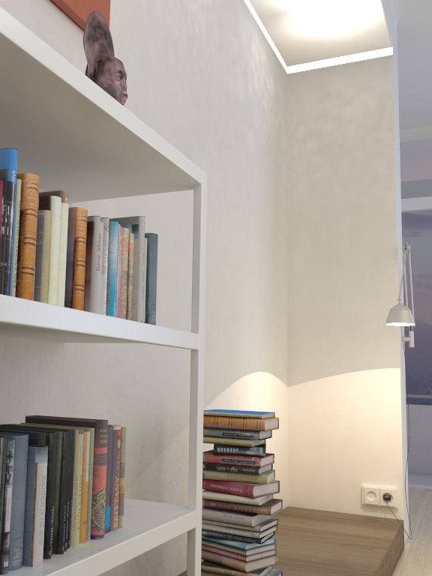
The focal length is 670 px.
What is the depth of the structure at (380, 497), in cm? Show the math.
Endpoints: (362, 495), (397, 497)
Real size ~ 22.0 cm
Size in the image = sqrt((397 - 362)**2 + (497 - 495)**2) = 35 px
Depth = focal length * real size / size in the image = 670 * 22.0 / 35 = 421.1 cm
